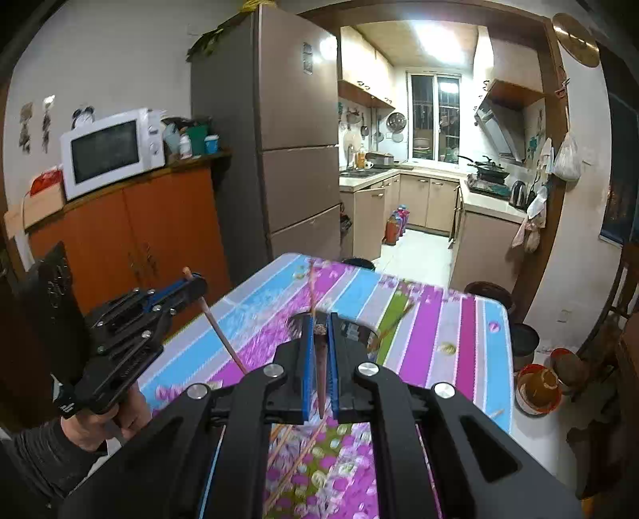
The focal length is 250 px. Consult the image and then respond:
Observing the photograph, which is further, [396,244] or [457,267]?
[396,244]

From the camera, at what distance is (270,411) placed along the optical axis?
6.2 cm

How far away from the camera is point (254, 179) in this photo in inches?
37.28

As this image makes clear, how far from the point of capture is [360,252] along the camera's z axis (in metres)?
2.077

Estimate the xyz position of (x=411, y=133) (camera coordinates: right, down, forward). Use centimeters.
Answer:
(127.5, -185.7, 294.4)

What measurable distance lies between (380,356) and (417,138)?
343.7 cm

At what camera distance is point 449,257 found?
2381mm

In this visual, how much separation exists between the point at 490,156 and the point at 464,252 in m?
1.951

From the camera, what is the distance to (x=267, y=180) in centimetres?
92.0

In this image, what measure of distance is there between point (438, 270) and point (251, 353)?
2111mm

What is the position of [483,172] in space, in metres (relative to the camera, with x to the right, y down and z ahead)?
(1.421, -0.805, 1.684)

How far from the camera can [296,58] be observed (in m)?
0.795

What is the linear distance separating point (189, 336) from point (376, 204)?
1.777 meters

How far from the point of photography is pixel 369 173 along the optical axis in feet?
7.919

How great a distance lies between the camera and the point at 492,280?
1.459 m

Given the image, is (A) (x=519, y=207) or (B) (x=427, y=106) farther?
(B) (x=427, y=106)

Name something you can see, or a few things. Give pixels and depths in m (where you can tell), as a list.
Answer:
- counter (496, 207): 1.325 m
- dark round container (352, 331)

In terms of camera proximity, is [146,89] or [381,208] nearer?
[146,89]
